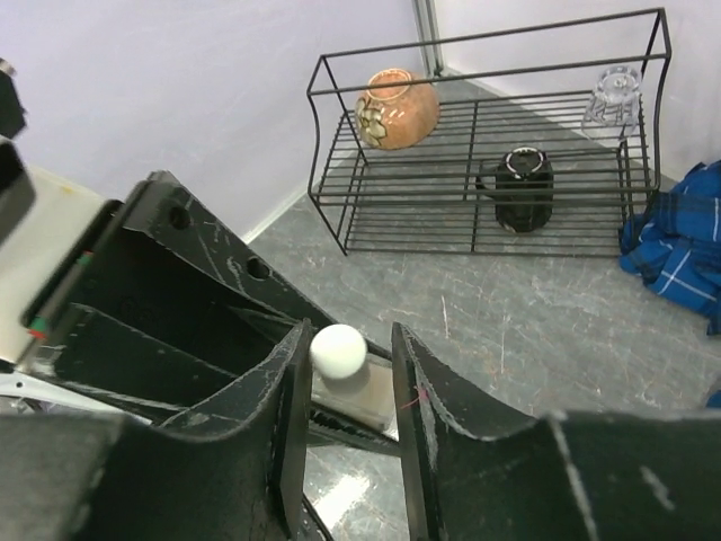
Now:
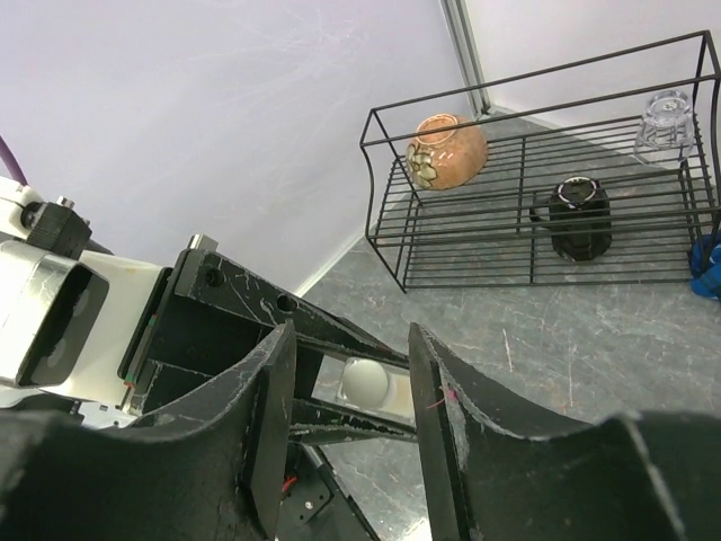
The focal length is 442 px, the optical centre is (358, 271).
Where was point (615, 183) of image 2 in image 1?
[559, 157]
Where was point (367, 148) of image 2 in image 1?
[315, 97]
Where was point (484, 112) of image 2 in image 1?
[437, 73]
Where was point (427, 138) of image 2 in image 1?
[379, 92]
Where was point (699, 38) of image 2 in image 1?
[653, 15]
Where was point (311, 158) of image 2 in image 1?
[252, 104]
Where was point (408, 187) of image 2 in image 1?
[355, 145]
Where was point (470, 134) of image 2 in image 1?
[423, 93]
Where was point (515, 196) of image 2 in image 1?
[462, 162]
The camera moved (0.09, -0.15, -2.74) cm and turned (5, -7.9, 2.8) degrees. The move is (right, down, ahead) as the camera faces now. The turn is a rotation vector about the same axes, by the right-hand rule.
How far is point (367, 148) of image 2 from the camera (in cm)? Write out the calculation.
Same point in image 1: (315, 97)
Lens distortion: small
Without the rotation = (315, 97) rotated by (-5, 7.9, -2.8) degrees = (369, 142)
Disparity in y = 142 - 148 = -6 px, too small to triangulate
Depth by eye ≈ 88.4 cm
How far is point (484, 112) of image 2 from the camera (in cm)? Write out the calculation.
Same point in image 1: (437, 73)
Lens distortion: small
Without the rotation = (437, 73) rotated by (-5, 7.9, -2.8) degrees = (489, 107)
Disparity in x = 489 - 484 = 5 px, too small to triangulate
Depth by eye ≈ 98.5 cm
